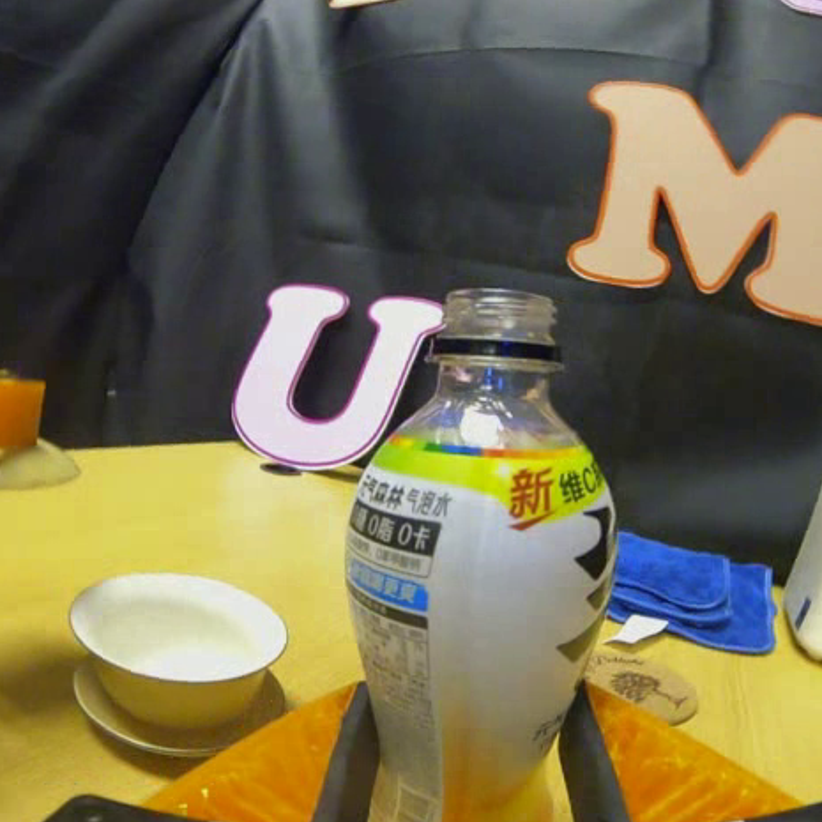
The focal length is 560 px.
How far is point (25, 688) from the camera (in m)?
0.191
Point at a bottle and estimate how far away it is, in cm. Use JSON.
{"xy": [481, 531], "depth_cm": 9.4}
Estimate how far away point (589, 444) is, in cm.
69.8
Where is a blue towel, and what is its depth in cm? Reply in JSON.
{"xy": [670, 575], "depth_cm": 50.9}
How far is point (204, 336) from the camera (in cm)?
82.7
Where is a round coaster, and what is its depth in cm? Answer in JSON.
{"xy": [639, 681], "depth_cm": 33.7}
